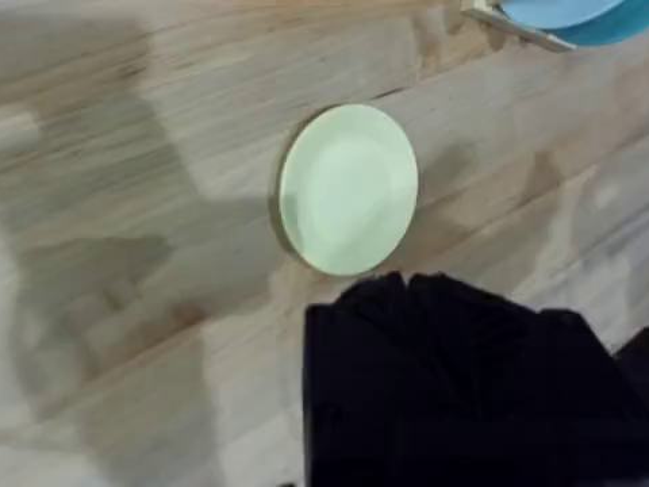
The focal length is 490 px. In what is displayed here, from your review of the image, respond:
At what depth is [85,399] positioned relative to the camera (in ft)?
0.876

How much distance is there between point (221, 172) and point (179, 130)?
3.4 cm

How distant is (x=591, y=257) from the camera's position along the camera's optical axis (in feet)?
1.764

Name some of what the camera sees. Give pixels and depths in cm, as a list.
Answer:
- plate (348, 190): 34.2 cm

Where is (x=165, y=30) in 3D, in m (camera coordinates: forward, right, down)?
(0.260, -0.085, -0.114)

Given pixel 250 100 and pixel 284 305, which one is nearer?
pixel 250 100

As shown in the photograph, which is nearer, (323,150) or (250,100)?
(250,100)

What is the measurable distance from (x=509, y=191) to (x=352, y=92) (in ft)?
0.616

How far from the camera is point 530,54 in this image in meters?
0.425

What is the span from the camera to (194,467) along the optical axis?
314 mm

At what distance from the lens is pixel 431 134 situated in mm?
379

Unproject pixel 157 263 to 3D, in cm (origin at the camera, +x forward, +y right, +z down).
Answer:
(27.7, -9.6, 1.1)

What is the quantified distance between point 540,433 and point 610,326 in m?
0.556

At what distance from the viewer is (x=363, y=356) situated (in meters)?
0.146

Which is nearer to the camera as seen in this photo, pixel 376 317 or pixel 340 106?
pixel 376 317

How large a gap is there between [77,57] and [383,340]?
20.5 centimetres

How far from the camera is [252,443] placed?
13.22 inches

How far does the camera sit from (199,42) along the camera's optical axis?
0.271 meters
